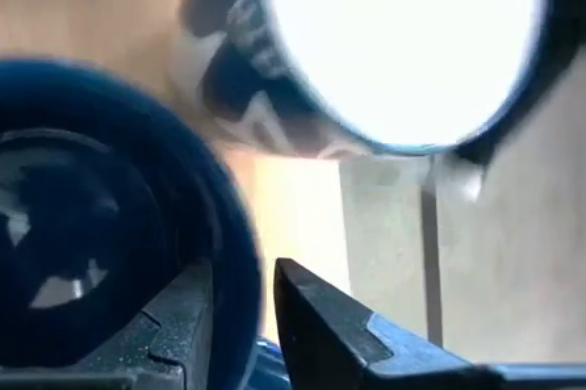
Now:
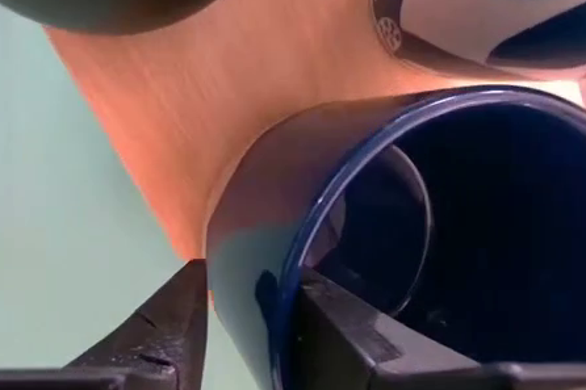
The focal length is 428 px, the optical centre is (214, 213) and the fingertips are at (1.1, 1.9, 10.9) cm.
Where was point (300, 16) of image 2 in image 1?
[93, 35]
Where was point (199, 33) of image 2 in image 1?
out of view
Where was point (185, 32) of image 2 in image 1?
out of view
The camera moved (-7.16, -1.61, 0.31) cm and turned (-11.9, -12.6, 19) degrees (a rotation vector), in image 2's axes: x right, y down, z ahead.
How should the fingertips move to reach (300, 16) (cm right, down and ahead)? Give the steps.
In image 1: (93, 35)
Lens distortion: small
Corrected for the turn = (93, 35) rotated by (11.9, 12.6, -19) degrees = (113, -27)
Parallax in x = 113 - 300 = -187 px
Pixels from centre = 113 - 214 = -101 px
Depth = (focal length * move right - pixels from centre * move ahead) / parallax = (428 * (-7.16) - (-101) * 0.31) / (-187) = (-3064.48 - (-31.31)) / (-187) = -3033.17 / (-187) = 16.2 cm
Right of the camera = (x - centre x) * depth / focal length = (300 - 214) * 16.2 / 428 = 3.3 cm
Down from the camera = (y - centre y) * depth / focal length = (16 - 213) * 16.2 / 428 = -7.5 cm
Offset = (right, down, depth) - fingertips = (3.3, -7.5, 16.2) - (1.1, 1.9, 10.9) = (2.2, -9.4, 5.3) cm
Is that point where the fingertips would close? no
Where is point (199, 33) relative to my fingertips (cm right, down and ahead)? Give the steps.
In image 1: out of view, so can't triangulate
Depth: about 15.8 cm
Right of the camera = (x - centre x) * depth / focal length = (199 - 214) * 15.8 / 428 = -0.6 cm
Down from the camera = (y - centre y) * depth / focal length = (33 - 213) * 15.8 / 428 = -6.6 cm
Offset = (right, down, depth) - fingertips = (-0.6, -6.6, 15.8) - (1.1, 1.9, 10.9) = (-1.7, -8.5, 4.9) cm
Is that point where the fingertips would close? no
